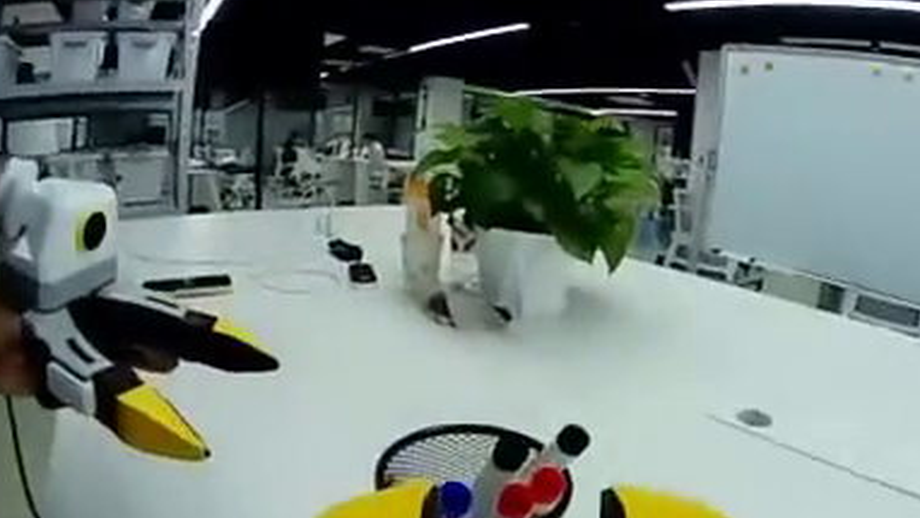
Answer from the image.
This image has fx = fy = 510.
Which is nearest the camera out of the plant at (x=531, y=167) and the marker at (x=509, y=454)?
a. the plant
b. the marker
b. the marker
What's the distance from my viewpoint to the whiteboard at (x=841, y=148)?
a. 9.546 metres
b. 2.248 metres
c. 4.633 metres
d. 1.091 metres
d. 1.091 metres
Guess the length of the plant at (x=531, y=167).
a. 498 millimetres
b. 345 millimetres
b. 345 millimetres
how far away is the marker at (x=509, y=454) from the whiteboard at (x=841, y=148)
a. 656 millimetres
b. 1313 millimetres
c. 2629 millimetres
b. 1313 millimetres
